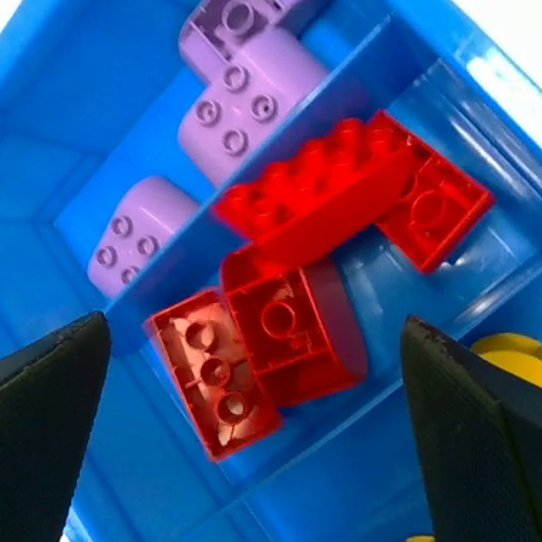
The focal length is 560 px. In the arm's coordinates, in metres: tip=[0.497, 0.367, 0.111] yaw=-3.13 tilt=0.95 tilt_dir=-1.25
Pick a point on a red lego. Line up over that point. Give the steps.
Red lego: at (234, 413)
Going straight down, the gripper lands at: (308, 314)
Offset right in the picture: about -0.031 m
Offset up in the picture: about -0.039 m
Picture right, in the arm's axes = (cos(yaw), sin(yaw)) = (cos(-3.13), sin(-3.13)) = (-1.000, -0.012)
Picture up, in the arm's axes = (-sin(yaw), cos(yaw)) = (0.012, -1.000)
Move = offset right * picture right + offset up * picture up = -0.031 * (-1.000, -0.012) + (-0.039) * (0.012, -1.000) = (0.031, 0.039) m
New position = tip + move = (0.497, 0.367) + (0.031, 0.039) = (0.528, 0.406) m
Distance to move = sqrt(0.031^2 + 0.039^2) = 0.050 m
Lined up before moving (within 0.02 m)? 0.050 >= 0.02, so no
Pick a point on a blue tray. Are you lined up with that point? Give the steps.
Blue tray: at (68, 111)
Going straight down, the gripper lands at: (308, 314)
Offset right in the picture: about -0.105 m
Offset up in the picture: about 0.080 m
Picture right, in the arm's axes = (cos(yaw), sin(yaw)) = (cos(-3.13), sin(-3.13)) = (-1.000, -0.012)
Picture up, in the arm's axes = (-sin(yaw), cos(yaw)) = (0.012, -1.000)
Move = offset right * picture right + offset up * picture up = -0.105 * (-1.000, -0.012) + 0.080 * (0.012, -1.000) = (0.106, -0.079) m
New position = tip + move = (0.497, 0.367) + (0.106, -0.079) = (0.603, 0.288) m
Distance to move = sqrt(0.106^2 + (-0.079)^2) = 0.132 m
Lined up (within 0.02 m)? 0.132 >= 0.02, so no
